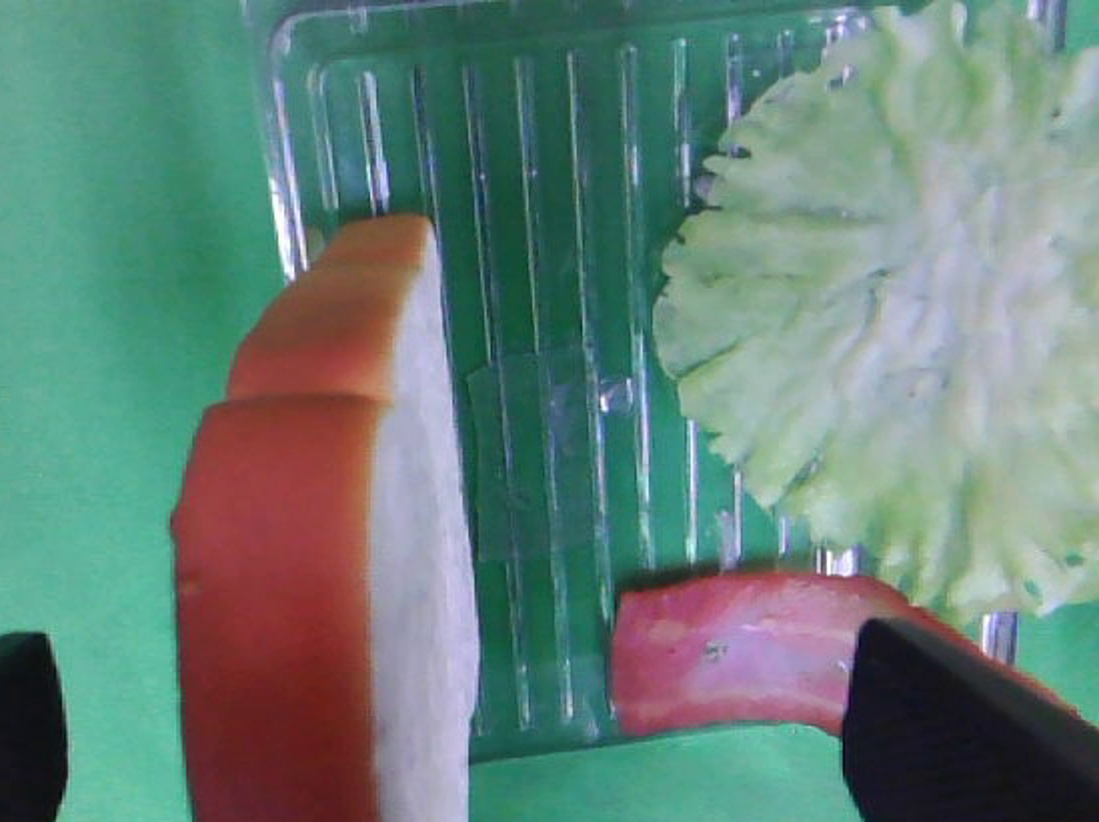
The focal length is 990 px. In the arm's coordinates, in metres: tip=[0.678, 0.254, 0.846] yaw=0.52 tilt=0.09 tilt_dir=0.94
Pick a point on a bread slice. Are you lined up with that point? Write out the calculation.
Bread slice: pixel (327, 609)
Where the gripper would land: (447, 660)
Error right in the picture ≈ -0.015 m
Error up in the picture ≈ 0.021 m
Picture right, in the arm's axes = (cos(yaw), sin(yaw)) = (cos(0.52), sin(0.52)) = (0.868, 0.497)
Picture up, in the arm's axes = (-sin(yaw), cos(yaw)) = (-0.497, 0.868)
Move = error right · picture right + error up · picture up = -0.015 · (0.868, 0.497) + 0.021 · (-0.497, 0.868) = (-0.023, 0.011) m
Target = tip + move = (0.678, 0.254) + (-0.023, 0.011) = (0.655, 0.265) m
Length of the move = √((-0.023)² + 0.011²) = 0.025 m
Lined up (within 0.02 m)? 0.025 ≥ 0.02, so no
